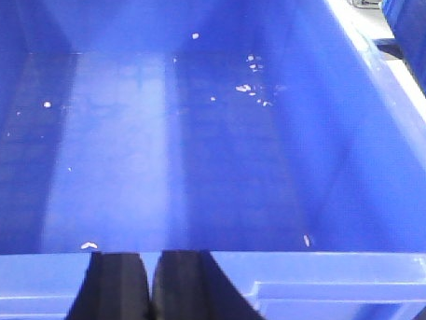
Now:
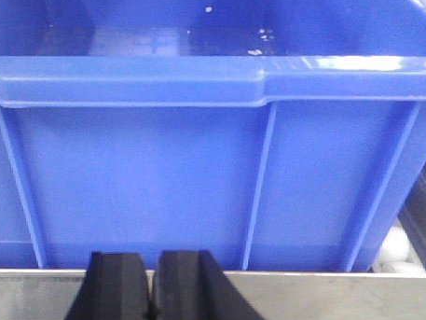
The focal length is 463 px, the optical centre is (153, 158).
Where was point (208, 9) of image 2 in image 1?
[194, 36]
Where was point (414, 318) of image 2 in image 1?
out of view
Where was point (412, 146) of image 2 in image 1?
[402, 310]
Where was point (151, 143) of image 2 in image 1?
hidden
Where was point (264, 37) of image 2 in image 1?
[253, 67]
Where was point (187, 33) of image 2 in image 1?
[174, 61]
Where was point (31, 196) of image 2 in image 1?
out of view
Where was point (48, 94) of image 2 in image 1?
[34, 308]
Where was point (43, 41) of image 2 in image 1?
[23, 74]
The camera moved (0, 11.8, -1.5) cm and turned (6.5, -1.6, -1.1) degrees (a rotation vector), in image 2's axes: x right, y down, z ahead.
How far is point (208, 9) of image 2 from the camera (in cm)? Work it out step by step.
Match in image 1: (194, 36)
Lens distortion: small
Without the rotation = (194, 36) rotated by (-6.5, 1.6, 1.1) degrees = (208, 91)
Disparity in y = 91 - 9 = 82 px
Pixels from centre = 91 - 158 = -67 px
Depth = (focal length * move down - pixels from centre * move ahead) / disparity = (463 * 11.8 - (-67) * (-1.5)) / 82 = (5463.4 - 100.5) / 82 = 5362.9 / 82 = 65.4 cm
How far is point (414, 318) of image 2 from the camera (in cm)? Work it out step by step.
Match in image 1: out of view, so can't triangulate
Depth: about 32.6 cm
